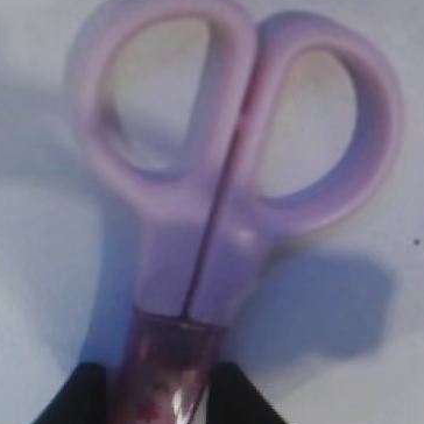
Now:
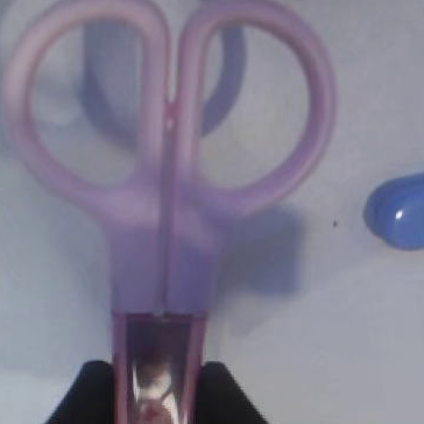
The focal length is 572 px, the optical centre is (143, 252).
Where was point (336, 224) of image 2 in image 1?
[417, 242]
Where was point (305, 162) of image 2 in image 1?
[378, 170]
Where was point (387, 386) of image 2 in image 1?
out of view
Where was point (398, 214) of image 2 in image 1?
out of view
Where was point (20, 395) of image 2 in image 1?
out of view
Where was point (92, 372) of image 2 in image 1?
on the gripper
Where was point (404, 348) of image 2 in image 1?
out of view
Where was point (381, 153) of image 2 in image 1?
out of view
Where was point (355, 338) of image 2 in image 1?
out of view
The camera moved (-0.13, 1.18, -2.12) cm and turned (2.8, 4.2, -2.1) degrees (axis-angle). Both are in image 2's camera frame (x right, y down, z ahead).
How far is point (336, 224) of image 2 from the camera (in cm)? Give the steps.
Same point in image 1: (417, 242)
Lens distortion: small
Without the rotation = (417, 242) rotated by (-2.8, -4.2, 2.1) degrees = (367, 279)
Shift in y = 279 - 224 = 55 px
Pixels from centre = 279 - 252 = 27 px
Depth = (focal length × move down - pixels from centre × move ahead) / shift = (572 × 1.18 - 27 × (-2.12)) / 55 = (674.96 - (-57.24)) / 55 = 732.2 / 55 = 13.3 cm
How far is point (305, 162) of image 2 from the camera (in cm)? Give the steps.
Same point in image 1: (378, 170)
Lens distortion: small
Without the rotation = (378, 170) rotated by (-2.8, -4.2, 2.1) degrees = (331, 208)
Shift in y = 208 - 162 = 46 px
Pixels from centre = 208 - 252 = -44 px
Depth = (focal length × move down - pixels from centre × move ahead) / shift = (572 × 1.18 - (-44) × (-2.12)) / 46 = (674.96 - 93.28) / 46 = 581.68 / 46 = 12.6 cm
